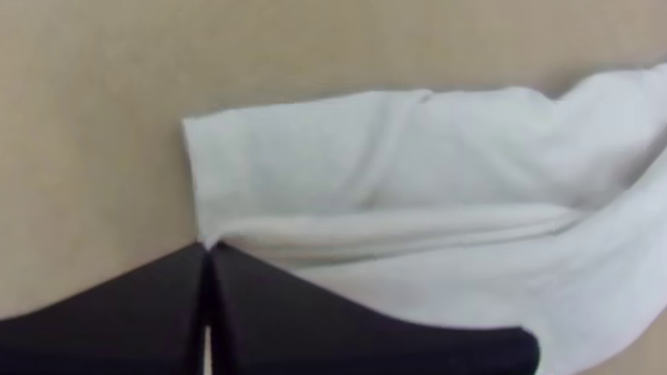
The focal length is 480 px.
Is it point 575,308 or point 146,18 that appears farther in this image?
point 575,308

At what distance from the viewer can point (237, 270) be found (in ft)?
0.270

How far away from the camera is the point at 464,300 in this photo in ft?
0.636

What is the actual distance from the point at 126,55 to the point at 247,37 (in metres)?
0.051

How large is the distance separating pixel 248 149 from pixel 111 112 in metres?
0.056

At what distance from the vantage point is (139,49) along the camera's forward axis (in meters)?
0.177

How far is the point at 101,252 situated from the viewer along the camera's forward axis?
16.3 cm

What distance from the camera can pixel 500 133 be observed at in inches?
8.37

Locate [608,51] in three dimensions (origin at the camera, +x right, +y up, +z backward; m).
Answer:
(0.198, 0.084, -0.289)

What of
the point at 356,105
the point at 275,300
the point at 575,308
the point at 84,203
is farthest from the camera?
the point at 575,308

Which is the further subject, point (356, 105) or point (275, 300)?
point (356, 105)

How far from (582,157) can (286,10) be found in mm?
165

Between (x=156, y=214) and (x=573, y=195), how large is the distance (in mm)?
193

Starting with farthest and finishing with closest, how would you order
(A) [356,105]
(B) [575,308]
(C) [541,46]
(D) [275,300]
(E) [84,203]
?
1. (C) [541,46]
2. (B) [575,308]
3. (A) [356,105]
4. (E) [84,203]
5. (D) [275,300]

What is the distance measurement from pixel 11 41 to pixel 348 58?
0.146m

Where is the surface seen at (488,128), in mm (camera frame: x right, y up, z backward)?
(71, 25, -211)

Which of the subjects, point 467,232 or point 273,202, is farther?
point 467,232

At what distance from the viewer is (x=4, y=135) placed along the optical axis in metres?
0.153

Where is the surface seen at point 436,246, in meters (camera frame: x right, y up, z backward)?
(0.042, -0.024, -0.190)

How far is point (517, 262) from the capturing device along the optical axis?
20.2 cm

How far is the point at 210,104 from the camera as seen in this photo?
0.185 m

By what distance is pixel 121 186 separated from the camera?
16.8 cm
